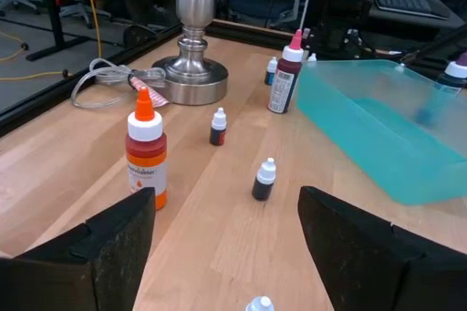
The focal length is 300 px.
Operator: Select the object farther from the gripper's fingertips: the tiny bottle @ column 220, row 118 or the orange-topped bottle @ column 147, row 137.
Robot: the tiny bottle
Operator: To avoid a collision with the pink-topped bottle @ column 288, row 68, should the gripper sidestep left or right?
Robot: left
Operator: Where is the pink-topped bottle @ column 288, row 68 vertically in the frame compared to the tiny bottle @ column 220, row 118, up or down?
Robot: up
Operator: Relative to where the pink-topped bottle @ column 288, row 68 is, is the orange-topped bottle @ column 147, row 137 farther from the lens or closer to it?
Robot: closer
